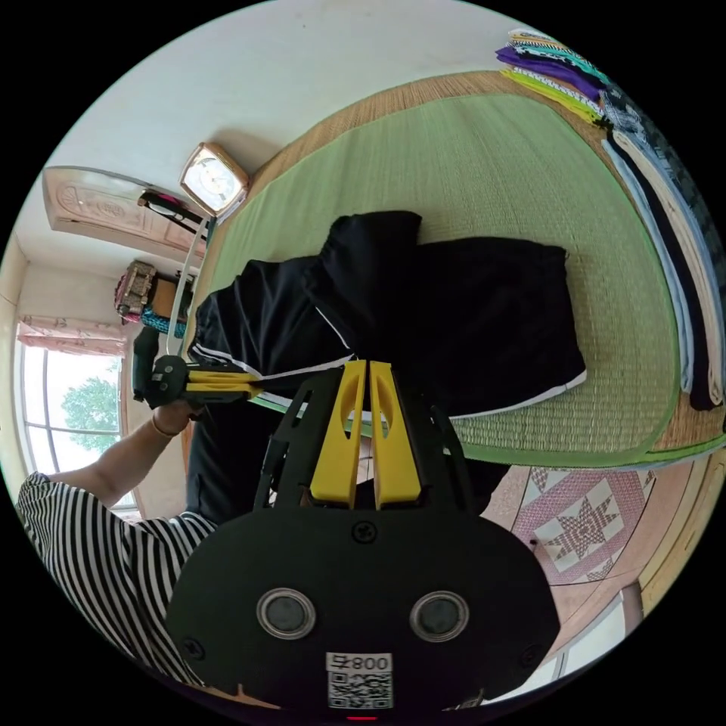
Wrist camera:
Q1. the camera and the spot at (363,197) more than 50 centimetres apart? Reply YES or NO.
A1. NO

Q2. Depth estimate for the spot at (248,498), please. Report lengths in centimeters. Tell me briefly.
A2. The depth is 30.1 centimetres.

Q3. From where this photo was taken, how far away is the spot at (224,339)? Report lengths in centimeters. Tell me briefly.
A3. The spot at (224,339) sits about 38.5 centimetres away.

Q4. Guess how far the spot at (252,191) is from the lens. Report lengths in centimeters. Tell me briefly.
A4. The spot at (252,191) sits about 53.3 centimetres away.

Q5. What's the additional depth of the spot at (280,351) compared with the spot at (407,448)? Report lengths in centimeters. Tell me briefly.
A5. That's about 20.1 centimetres.

Q6. how far apart the spot at (224,339) and the spot at (248,498)
Report lengths in centimeters. Tell me briefly.
A6. I get 31.6 centimetres.

